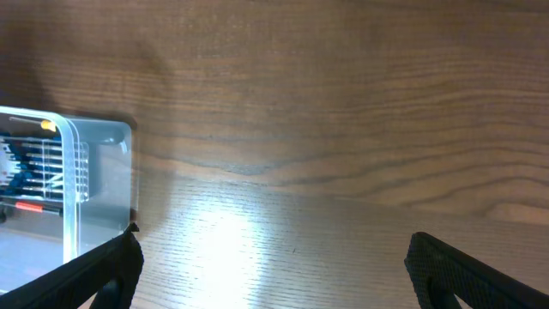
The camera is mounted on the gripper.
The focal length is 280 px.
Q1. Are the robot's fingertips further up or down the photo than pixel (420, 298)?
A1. Up

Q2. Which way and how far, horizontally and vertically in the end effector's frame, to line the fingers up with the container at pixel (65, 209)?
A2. 172 mm left, 66 mm down

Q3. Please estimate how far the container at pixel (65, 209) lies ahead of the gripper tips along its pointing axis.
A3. 116 mm

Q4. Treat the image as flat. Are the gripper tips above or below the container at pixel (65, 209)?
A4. Below

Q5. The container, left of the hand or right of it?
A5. Left

